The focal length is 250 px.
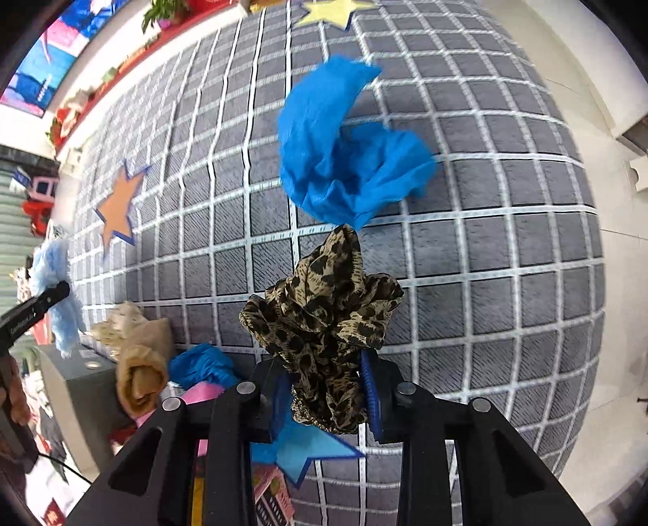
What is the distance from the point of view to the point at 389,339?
16.6 cm

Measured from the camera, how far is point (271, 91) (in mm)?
174

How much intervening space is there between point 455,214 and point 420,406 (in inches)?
5.42

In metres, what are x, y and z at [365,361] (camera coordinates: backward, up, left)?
(-0.095, -0.034, -0.015)

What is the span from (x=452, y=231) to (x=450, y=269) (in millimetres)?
26

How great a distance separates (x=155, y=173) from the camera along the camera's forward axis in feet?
0.63

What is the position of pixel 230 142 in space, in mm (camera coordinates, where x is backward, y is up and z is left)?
(-179, 114, 82)

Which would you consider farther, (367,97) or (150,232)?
(150,232)

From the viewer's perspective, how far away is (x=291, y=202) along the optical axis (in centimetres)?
17.2

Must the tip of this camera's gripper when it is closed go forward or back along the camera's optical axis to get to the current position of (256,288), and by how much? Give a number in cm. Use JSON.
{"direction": "forward", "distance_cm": 4.9}

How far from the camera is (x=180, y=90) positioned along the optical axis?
189 millimetres

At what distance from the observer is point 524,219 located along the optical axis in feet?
0.47

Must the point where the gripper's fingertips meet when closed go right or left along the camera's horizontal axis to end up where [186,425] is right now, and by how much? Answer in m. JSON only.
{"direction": "left", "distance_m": 0.045}

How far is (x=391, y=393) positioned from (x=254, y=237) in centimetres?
14.5

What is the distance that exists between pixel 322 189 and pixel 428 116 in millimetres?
114

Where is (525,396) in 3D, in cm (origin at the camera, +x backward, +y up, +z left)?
(-14.4, -10.2, -16.9)

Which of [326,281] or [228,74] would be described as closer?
[326,281]

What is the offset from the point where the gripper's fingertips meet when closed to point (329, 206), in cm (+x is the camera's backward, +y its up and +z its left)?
(-0.9, 7.6, 0.0)

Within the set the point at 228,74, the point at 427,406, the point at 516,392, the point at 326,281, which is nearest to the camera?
the point at 427,406

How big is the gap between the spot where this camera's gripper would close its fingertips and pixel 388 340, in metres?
0.06

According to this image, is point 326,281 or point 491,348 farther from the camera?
point 491,348

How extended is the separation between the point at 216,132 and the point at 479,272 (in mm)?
243

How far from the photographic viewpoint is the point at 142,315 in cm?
19.8

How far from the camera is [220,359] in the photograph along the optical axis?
16.9cm

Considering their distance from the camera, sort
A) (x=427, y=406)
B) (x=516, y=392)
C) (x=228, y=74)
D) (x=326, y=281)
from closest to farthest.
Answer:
(x=427, y=406) → (x=326, y=281) → (x=516, y=392) → (x=228, y=74)

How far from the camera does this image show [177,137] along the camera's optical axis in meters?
0.19

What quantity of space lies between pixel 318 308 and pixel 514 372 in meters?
0.17
